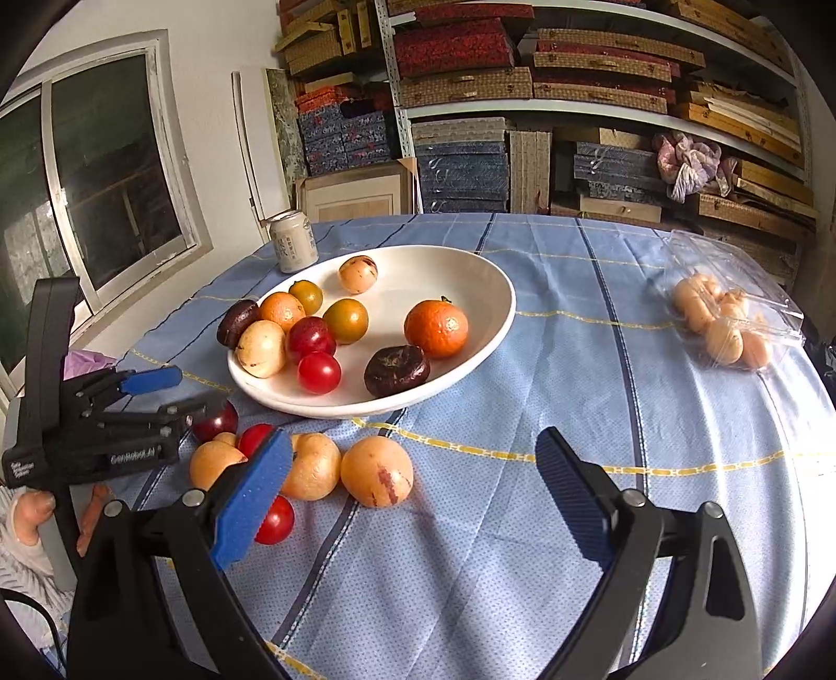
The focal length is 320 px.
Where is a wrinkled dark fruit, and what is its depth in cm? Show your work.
Position in the image: (396, 369)
Edges: (364, 378), (427, 359)
Size in the image = √((427 - 364)² + (378 - 359)²) = 66 px
Physical size ≈ 4.3 cm
Depth = focal length · physical size / size in the image = 320 · 4.3 / 66 = 20.8 cm
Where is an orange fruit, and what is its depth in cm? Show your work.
Position in the image: (437, 324)
Edges: (412, 309), (462, 347)
Size in the image = √((462 - 412)² + (347 - 309)²) = 63 px
Physical size ≈ 4.4 cm
Depth = focal length · physical size / size in the image = 320 · 4.4 / 63 = 22.3 cm
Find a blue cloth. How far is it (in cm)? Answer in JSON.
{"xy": [471, 579], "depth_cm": 11.9}
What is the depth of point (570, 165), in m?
1.051
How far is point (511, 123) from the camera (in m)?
1.052
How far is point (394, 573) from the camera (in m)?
0.128
